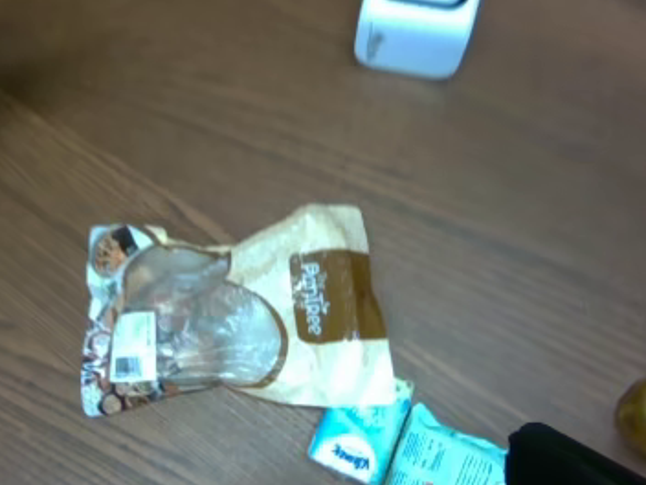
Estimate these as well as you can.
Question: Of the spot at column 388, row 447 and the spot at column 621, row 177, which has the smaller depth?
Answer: the spot at column 388, row 447

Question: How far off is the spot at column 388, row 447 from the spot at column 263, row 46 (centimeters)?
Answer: 35.9 centimeters

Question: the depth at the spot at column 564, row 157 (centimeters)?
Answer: 51.9 centimeters

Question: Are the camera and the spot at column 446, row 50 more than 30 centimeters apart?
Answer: yes

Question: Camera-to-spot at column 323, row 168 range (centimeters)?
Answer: 50.9 centimeters

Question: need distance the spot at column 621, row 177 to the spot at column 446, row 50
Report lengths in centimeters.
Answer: 17.0 centimeters

